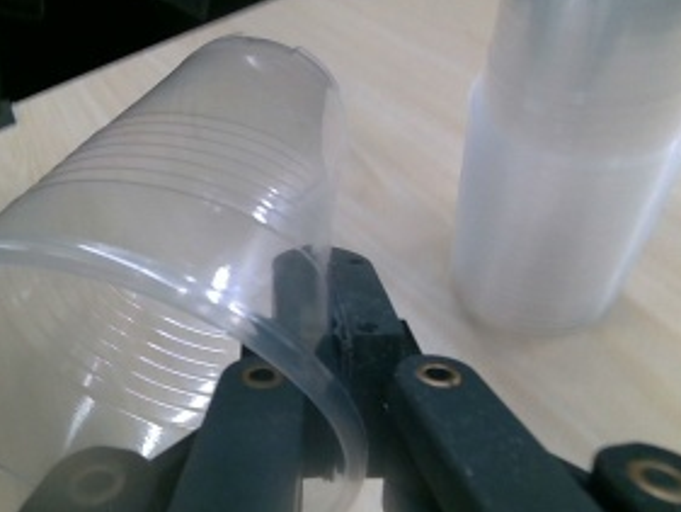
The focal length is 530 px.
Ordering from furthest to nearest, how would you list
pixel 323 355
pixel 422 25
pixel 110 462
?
pixel 422 25 → pixel 323 355 → pixel 110 462

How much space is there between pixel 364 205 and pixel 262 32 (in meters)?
0.248

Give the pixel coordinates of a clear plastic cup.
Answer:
(158,287)

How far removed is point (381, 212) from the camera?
0.294m

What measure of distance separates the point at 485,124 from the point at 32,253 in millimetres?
157

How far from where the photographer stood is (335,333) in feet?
0.291

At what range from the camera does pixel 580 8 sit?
5.78 inches

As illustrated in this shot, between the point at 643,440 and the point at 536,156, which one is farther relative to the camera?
the point at 643,440

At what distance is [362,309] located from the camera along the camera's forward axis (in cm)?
9.1

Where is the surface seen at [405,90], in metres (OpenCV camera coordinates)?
(0.044, -0.114, 0.374)

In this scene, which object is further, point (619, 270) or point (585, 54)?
point (619, 270)

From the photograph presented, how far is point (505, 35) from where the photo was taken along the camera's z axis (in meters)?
0.172

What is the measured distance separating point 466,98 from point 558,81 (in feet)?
0.683

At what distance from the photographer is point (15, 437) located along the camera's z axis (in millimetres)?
130

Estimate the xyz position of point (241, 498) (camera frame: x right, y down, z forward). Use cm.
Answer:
(-1.0, 2.4, 5.1)

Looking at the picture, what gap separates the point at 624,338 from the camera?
23.2 cm

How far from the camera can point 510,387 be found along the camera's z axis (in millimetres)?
220

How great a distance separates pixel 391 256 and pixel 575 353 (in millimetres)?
91
